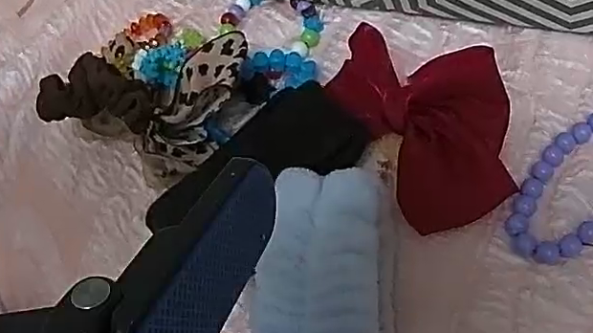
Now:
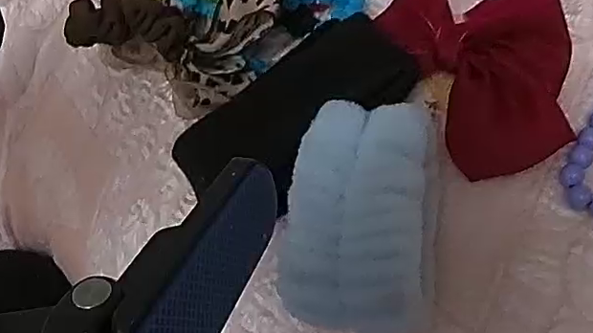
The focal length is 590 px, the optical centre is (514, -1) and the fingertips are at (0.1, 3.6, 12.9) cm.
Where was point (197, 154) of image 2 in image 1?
[170, 218]
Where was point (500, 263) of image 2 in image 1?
[455, 311]
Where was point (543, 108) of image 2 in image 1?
[486, 164]
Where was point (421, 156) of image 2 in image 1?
[373, 216]
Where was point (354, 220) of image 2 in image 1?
[315, 281]
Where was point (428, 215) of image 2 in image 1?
[384, 270]
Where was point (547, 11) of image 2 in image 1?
[485, 73]
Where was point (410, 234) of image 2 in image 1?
[368, 290]
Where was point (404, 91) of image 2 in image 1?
[355, 155]
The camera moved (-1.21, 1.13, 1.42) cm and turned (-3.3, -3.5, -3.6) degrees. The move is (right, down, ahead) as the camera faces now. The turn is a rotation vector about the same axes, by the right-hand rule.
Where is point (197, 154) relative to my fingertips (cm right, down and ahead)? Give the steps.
In image 1: (170, 218)
Lens distortion: too large to triangulate
Estimated depth ≈ 20.6 cm
Right of the camera ≈ -12.7 cm
Down from the camera ≈ 6.2 cm
Offset = (right, down, depth) − fingertips = (-12.7, 6.2, 20.6) − (0.1, 3.6, 12.9) = (-12.8, 2.6, 7.7) cm
Would the fingertips close on that exact spot? no
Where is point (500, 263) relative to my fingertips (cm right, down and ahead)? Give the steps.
In image 1: (455, 311)
Lens distortion: too large to triangulate
Estimated depth ≈ 19.7 cm
Right of the camera ≈ -0.5 cm
Down from the camera ≈ 9.5 cm
Offset = (right, down, depth) − fingertips = (-0.5, 9.5, 19.7) − (0.1, 3.6, 12.9) = (-0.6, 5.9, 6.8) cm
Would the fingertips close on that exact spot? no
